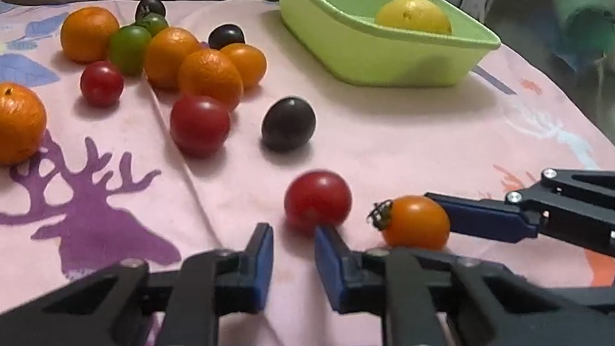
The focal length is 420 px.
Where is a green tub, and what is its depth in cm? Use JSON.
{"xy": [402, 57], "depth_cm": 29.1}
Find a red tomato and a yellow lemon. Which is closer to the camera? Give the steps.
Red tomato: pixel (318, 200), depth ≈ 17.1 cm
Yellow lemon: pixel (413, 15), depth ≈ 29.8 cm
Comparison: 17.1 < 29.8
Closer: red tomato
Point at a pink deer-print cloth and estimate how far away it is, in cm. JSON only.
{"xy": [94, 215], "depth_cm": 16.1}
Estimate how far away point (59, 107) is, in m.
0.206
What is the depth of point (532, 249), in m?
0.210
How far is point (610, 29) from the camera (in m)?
0.468
